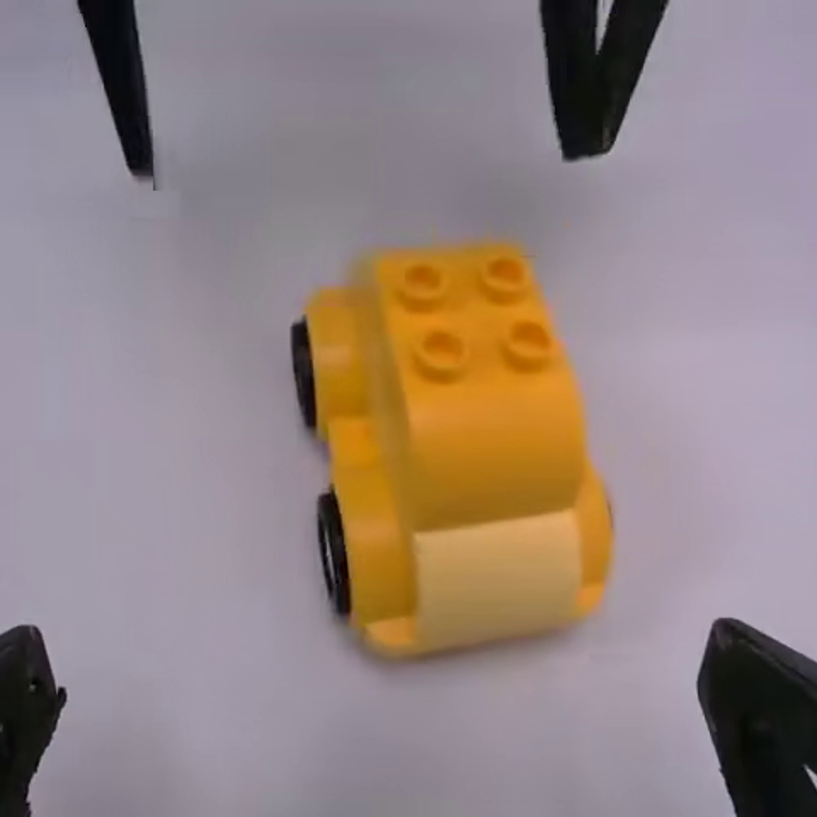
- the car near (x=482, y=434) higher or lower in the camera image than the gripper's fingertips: Higher.
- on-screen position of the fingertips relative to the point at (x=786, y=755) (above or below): Above.
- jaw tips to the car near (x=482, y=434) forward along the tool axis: 39 millimetres.
